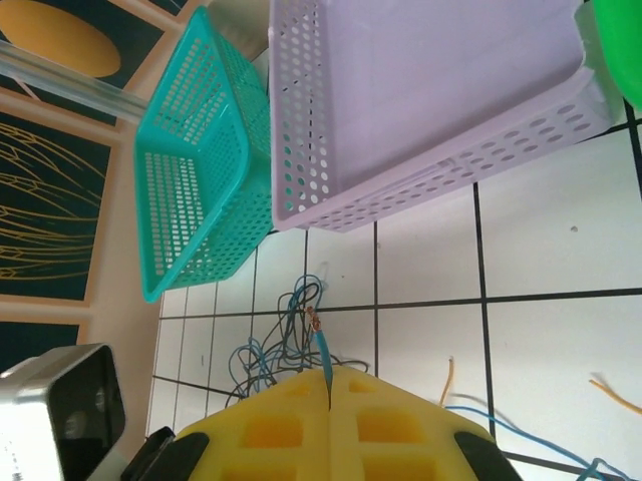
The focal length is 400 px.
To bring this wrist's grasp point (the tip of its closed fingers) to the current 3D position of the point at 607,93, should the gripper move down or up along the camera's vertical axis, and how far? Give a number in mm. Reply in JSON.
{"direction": "up", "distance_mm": 116}

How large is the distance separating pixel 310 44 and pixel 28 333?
0.639m

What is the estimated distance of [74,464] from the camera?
0.139m

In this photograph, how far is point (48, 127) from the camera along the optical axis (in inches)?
28.26

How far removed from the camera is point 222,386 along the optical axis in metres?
0.521

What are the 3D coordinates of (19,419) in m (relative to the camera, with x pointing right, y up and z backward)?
(-0.100, -0.058, -0.131)

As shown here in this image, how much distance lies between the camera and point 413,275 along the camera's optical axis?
1.087 ft

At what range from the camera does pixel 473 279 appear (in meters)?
0.292

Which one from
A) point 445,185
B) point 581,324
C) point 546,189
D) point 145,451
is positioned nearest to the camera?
point 145,451

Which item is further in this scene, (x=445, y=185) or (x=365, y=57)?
(x=365, y=57)

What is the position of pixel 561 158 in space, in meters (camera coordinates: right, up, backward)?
(0.160, 0.057, -0.261)

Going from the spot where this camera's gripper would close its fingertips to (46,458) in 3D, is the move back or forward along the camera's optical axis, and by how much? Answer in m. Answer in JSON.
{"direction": "forward", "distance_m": 0.040}

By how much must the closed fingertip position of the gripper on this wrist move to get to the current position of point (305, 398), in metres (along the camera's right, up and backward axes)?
(-0.005, 0.005, 0.018)

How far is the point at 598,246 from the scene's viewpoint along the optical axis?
237 millimetres

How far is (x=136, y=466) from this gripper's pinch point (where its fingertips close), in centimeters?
15.1

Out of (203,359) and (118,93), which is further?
(118,93)

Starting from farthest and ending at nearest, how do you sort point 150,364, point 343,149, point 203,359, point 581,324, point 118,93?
point 118,93, point 150,364, point 203,359, point 343,149, point 581,324

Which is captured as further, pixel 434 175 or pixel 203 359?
pixel 203 359

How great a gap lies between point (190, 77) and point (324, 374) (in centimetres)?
63.7

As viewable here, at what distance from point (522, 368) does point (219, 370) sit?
1.298ft

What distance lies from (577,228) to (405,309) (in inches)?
5.47

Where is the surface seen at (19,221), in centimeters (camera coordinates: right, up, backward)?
(-51.3, 3.9, -66.8)

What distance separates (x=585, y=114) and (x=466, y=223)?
107 mm

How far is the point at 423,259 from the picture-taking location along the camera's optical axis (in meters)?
0.327

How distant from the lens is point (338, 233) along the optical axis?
0.408 meters

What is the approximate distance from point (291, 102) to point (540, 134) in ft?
0.807

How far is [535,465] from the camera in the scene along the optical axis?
9.47 inches
